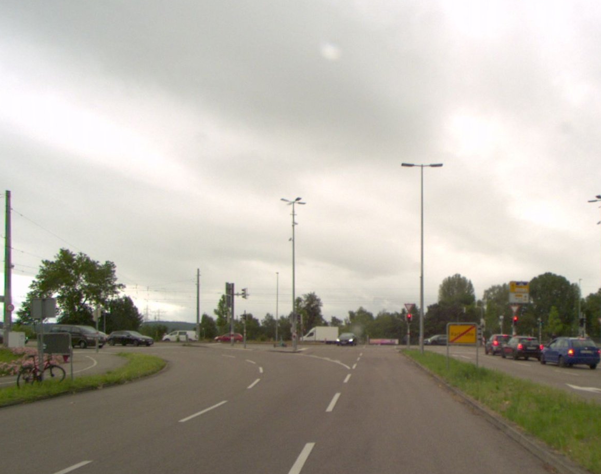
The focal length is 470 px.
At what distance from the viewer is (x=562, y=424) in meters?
6.13

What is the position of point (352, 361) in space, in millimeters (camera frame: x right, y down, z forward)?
(3054, 7111, 26226)

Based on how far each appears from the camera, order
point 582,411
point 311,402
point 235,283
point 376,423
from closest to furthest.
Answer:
point 582,411 < point 376,423 < point 311,402 < point 235,283

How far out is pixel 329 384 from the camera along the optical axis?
15.7 metres

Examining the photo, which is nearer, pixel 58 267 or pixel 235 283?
pixel 235 283

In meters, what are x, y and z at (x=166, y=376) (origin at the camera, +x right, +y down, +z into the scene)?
(-5.68, 6.21, 21.33)

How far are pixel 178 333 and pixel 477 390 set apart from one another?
224ft

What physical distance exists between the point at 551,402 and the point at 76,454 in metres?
8.25

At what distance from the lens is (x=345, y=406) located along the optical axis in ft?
35.0

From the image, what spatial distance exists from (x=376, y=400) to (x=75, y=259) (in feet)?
266

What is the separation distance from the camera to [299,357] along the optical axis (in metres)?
30.6

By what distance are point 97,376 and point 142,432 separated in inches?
458

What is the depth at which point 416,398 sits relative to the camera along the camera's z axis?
36.8 ft

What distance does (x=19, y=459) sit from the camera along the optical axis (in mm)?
7376

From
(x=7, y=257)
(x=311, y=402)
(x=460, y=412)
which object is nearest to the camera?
(x=460, y=412)

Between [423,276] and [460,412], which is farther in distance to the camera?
[423,276]

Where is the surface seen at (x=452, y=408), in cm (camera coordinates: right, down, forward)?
(334, 370, 945)

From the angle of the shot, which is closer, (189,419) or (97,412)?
(189,419)

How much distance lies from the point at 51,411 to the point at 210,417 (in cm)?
463

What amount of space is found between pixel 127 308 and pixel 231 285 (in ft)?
129

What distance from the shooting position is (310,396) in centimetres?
1267

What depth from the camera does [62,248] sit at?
85.6 meters

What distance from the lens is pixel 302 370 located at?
21.7m
